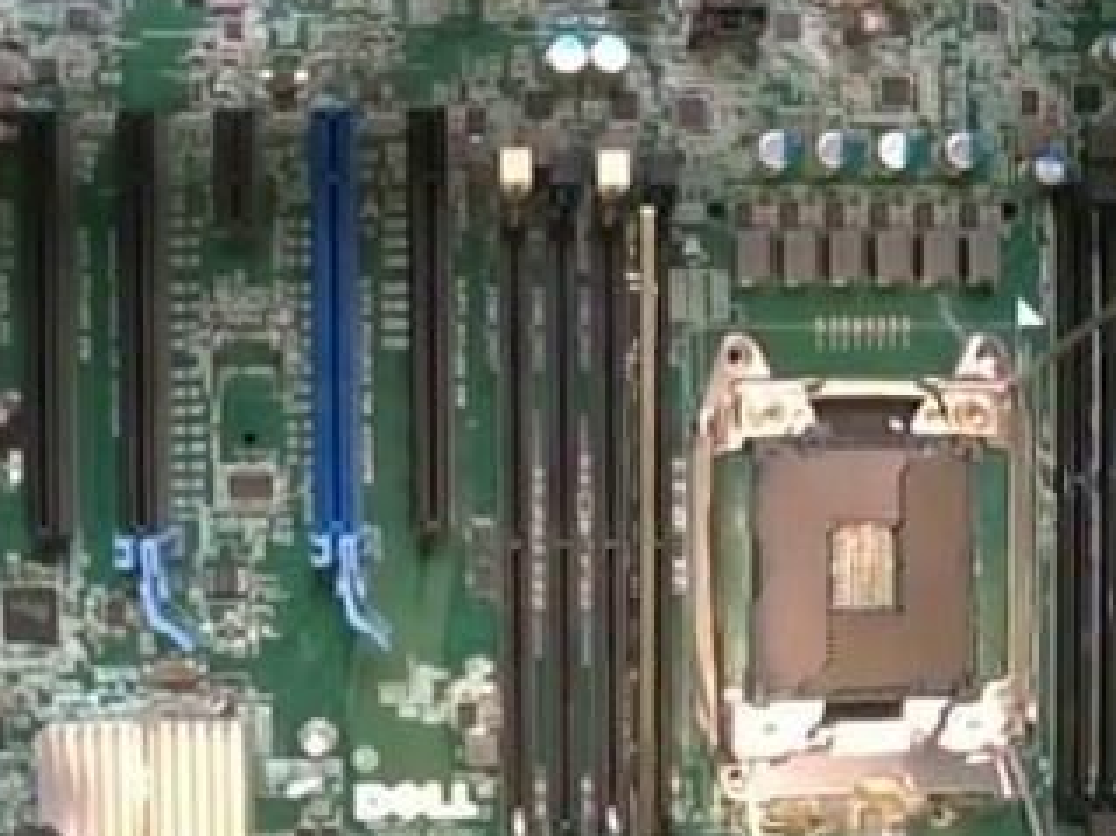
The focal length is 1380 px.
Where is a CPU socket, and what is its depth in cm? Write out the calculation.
Pixel: (862, 648)
Opposite edges: (860, 379), (860, 823)
Size in pixels = 823 - 379 = 444 px
True size: about 10.0 cm
Distance = focal length * true size / size in pixels = 1380 * 10.0 / 444 = 31.1 cm
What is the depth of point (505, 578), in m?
0.303
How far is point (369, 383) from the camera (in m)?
0.302
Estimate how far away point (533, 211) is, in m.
0.301
